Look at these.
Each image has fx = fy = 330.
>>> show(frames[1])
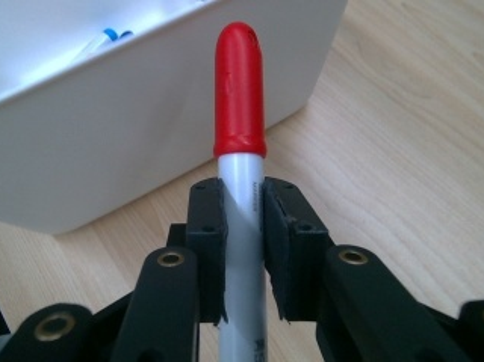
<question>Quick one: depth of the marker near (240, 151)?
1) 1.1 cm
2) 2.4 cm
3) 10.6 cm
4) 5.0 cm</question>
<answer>3)</answer>
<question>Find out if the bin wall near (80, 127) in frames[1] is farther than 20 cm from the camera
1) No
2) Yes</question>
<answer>1)</answer>
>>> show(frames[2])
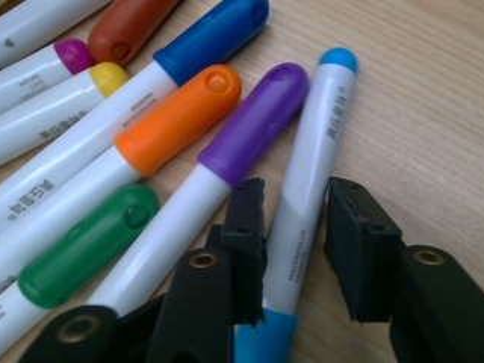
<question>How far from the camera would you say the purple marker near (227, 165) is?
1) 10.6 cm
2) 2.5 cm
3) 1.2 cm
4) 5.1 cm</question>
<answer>1)</answer>
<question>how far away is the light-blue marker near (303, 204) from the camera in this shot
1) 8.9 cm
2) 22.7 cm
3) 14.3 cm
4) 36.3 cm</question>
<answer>1)</answer>
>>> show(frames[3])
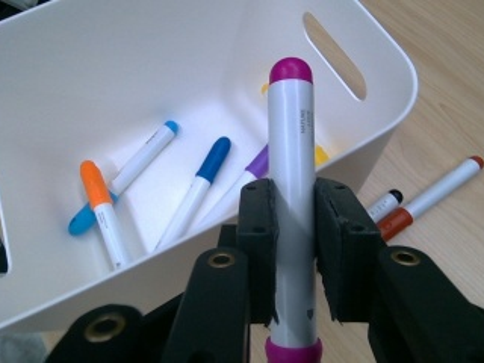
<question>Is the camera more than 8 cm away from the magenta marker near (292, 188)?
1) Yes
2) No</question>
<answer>1)</answer>
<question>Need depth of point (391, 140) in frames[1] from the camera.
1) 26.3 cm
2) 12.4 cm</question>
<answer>1)</answer>
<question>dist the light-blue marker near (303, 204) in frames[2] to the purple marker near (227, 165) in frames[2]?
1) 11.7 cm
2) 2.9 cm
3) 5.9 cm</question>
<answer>2)</answer>
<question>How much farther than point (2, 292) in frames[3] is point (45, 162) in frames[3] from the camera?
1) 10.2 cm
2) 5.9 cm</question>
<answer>1)</answer>
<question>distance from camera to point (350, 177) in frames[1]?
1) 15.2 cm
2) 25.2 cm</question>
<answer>2)</answer>
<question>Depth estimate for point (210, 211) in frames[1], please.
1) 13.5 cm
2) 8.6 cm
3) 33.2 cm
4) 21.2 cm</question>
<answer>2)</answer>
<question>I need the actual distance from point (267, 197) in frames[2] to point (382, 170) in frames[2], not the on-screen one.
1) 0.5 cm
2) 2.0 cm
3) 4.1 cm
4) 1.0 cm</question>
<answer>3)</answer>
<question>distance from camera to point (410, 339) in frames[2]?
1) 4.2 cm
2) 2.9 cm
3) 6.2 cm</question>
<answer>3)</answer>
